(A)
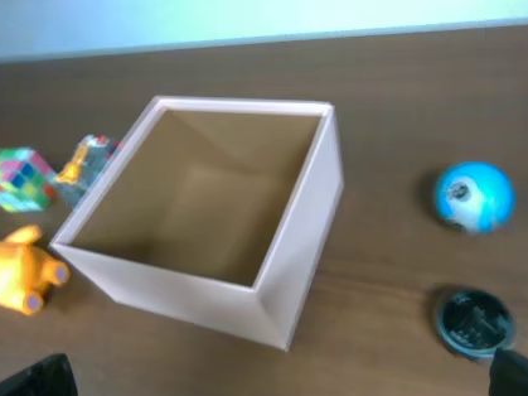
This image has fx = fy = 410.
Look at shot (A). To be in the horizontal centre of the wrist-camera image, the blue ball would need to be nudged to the left.
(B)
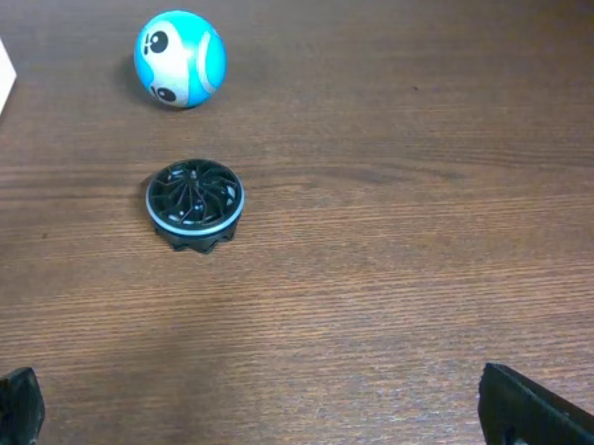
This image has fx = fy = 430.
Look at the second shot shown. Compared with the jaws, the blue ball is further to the left in the image.
